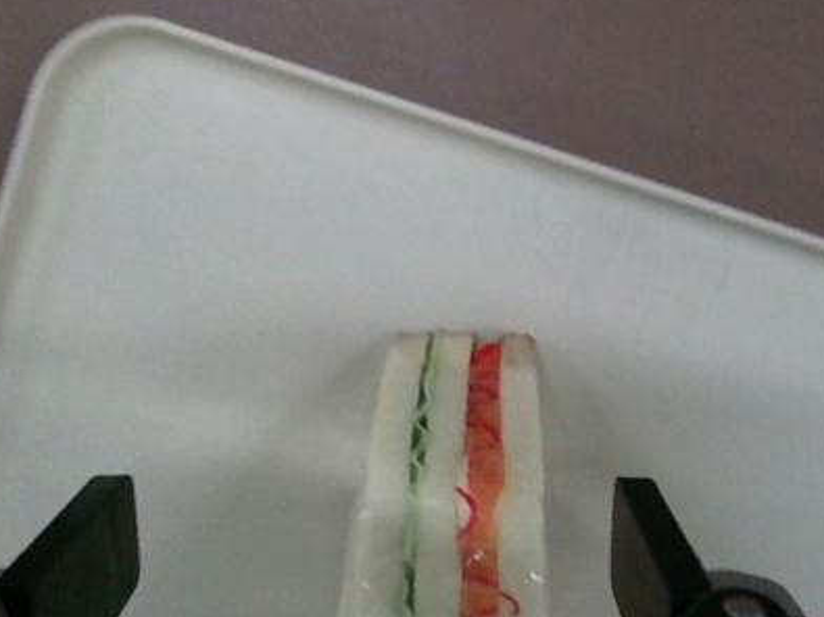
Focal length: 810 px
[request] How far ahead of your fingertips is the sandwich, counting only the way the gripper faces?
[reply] 2.7cm along the approach axis.
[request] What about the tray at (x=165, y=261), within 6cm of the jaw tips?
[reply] No.
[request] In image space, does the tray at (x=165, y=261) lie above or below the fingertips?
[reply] In the camera image, the tray at (x=165, y=261) is above the fingertips.
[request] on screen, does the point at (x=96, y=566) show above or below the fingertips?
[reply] In the photo, the point at (x=96, y=566) is below the fingertips.
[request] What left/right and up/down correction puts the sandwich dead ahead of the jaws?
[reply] Move 1.5cm to the right and 2.8cm down.
